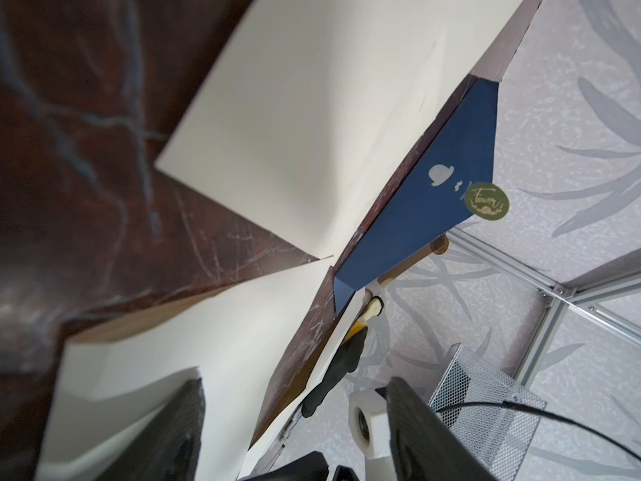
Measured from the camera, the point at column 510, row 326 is 76.7 centimetres away.
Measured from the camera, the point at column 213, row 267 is 6.9 centimetres away.
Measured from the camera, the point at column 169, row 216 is 4.9 centimetres away.
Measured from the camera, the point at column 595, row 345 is 73.1 centimetres away.
